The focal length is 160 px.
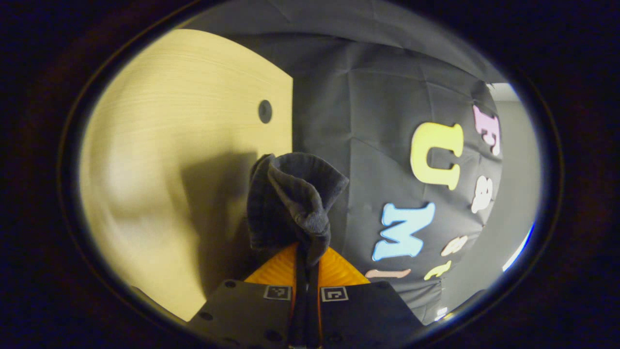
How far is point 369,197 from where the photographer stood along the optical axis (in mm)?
692

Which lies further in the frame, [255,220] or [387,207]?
[387,207]

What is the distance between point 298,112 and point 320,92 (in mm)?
166

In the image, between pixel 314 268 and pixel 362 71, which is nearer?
pixel 314 268

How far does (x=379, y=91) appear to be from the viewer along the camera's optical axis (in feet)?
1.974

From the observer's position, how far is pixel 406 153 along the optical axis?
0.611m

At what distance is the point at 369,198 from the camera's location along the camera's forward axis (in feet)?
2.274

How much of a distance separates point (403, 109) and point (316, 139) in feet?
1.555

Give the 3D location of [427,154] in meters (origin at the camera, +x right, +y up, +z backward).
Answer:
(0.563, 0.128, -0.575)

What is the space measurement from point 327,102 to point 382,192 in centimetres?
56.2

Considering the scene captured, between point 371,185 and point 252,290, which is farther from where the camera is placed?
point 371,185

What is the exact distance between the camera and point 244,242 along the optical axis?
331 mm

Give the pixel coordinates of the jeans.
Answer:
[290,198]

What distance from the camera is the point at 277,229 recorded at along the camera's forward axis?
14.6cm

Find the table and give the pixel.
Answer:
[184, 145]

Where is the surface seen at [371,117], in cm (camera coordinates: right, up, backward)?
(28.9, 32.3, -63.2)

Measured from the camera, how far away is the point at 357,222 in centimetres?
74.2

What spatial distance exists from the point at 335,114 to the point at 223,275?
0.792 metres

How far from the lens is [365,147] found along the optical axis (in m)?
0.659
